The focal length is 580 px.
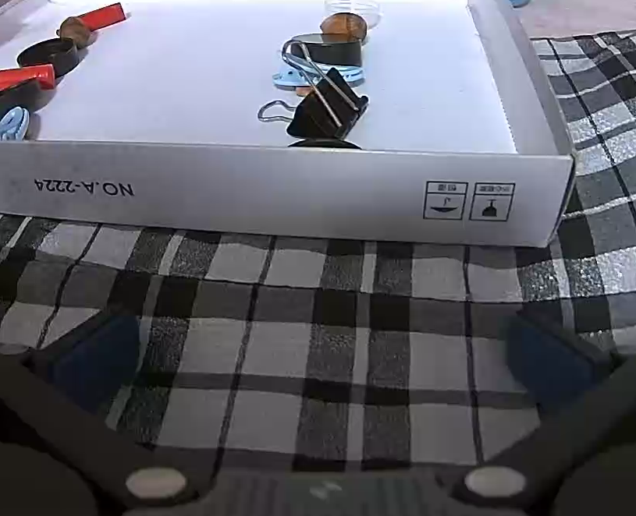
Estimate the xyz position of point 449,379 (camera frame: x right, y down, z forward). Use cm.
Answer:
(3.4, 3.2, 14.6)

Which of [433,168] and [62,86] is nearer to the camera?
[433,168]

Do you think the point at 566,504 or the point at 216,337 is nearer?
the point at 566,504

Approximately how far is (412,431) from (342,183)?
7.1 centimetres

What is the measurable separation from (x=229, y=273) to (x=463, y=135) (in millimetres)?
111

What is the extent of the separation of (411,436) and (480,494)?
0.078 metres

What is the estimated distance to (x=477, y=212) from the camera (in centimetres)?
16.5

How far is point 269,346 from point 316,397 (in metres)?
0.020

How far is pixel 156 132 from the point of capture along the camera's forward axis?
229 mm

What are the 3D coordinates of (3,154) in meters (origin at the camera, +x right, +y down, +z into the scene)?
(-0.106, -0.032, 0.174)

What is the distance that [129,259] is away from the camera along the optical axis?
0.177 m

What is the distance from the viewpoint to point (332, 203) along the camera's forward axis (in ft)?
0.555

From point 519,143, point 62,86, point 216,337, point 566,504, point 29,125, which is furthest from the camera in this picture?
point 62,86

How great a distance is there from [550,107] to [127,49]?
21.8cm

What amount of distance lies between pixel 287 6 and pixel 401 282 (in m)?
0.217

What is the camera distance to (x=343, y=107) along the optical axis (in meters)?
0.223

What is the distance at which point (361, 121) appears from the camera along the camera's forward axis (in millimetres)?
229

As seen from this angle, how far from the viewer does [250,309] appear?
0.163m

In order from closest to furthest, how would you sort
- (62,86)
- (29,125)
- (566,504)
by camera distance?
(566,504) < (29,125) < (62,86)

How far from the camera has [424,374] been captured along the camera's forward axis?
0.147m

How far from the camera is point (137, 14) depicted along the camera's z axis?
320 millimetres

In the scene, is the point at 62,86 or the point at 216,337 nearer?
the point at 216,337

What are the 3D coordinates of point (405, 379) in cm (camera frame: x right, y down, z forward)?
(2.2, 3.1, 14.6)
